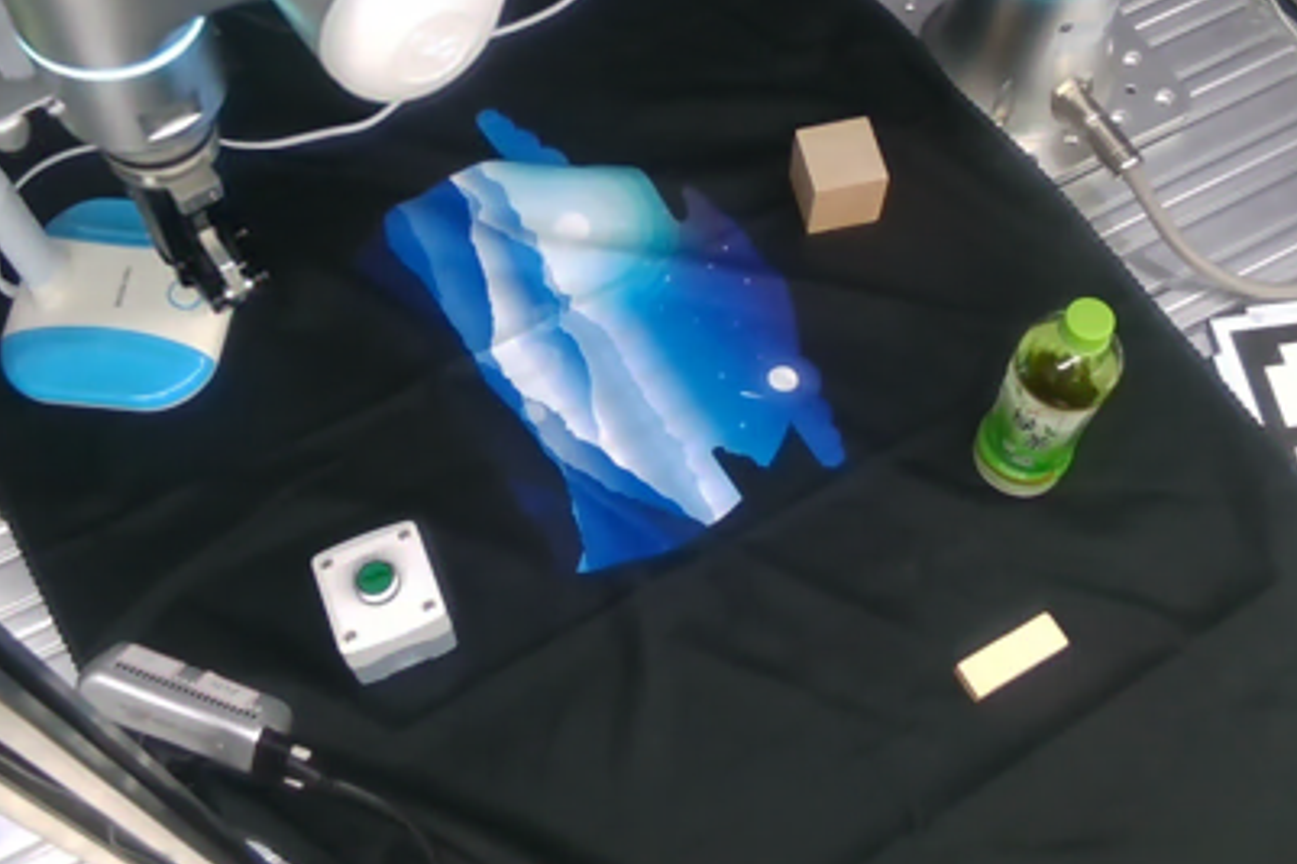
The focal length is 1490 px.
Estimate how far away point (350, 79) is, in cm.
73.4
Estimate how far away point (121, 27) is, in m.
0.754
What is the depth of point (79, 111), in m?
0.813
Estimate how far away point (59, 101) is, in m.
0.816
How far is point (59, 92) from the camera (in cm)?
80.4
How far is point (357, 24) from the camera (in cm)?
71.0
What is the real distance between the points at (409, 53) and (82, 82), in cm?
19.8
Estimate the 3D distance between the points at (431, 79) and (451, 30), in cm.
3.2
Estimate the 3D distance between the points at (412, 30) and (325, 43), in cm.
4.3
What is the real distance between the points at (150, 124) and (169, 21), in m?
0.074
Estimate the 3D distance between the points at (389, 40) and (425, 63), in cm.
3.2
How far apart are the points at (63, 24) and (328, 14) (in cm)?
14.2
